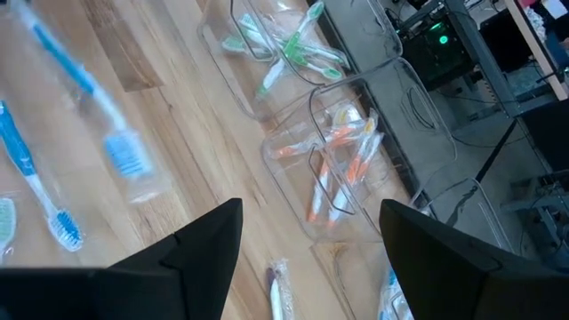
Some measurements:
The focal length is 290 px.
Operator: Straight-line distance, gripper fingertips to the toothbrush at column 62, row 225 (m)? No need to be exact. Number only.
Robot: 0.20
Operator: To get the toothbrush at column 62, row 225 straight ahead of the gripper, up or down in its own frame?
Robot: down
